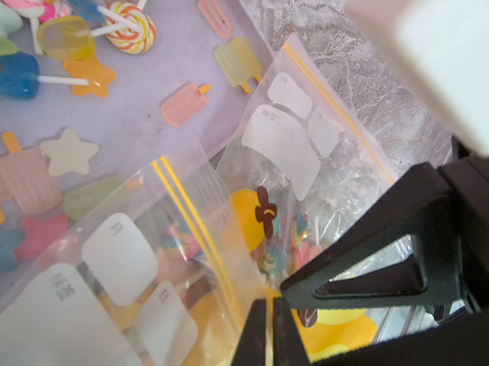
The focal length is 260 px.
Distance from the jaw tips to the tray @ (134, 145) along the approach axis? (Unit: centimeters) A rough figure will do. -> 7 centimeters
The gripper must shift which way to line up with the tray, left or right? -> Left
Where does the ziploc bag @ (121, 318) sit, left or right, with respect to the gripper? -> Left
Which direction along the image's vertical axis must the gripper shift to point at the tray? -> Up
